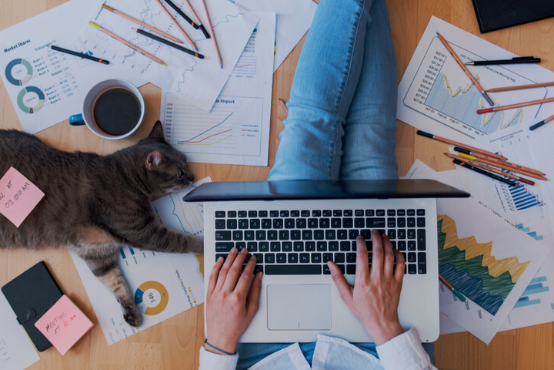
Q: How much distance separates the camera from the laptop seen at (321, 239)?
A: 0.793m.
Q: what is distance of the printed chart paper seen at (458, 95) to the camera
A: It's 0.975m away.
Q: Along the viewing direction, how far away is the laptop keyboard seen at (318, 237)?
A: Somewhere near 0.793m.
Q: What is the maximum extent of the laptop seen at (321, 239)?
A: around 0.336m
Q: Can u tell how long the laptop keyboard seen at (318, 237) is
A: Approximately 0.316m.
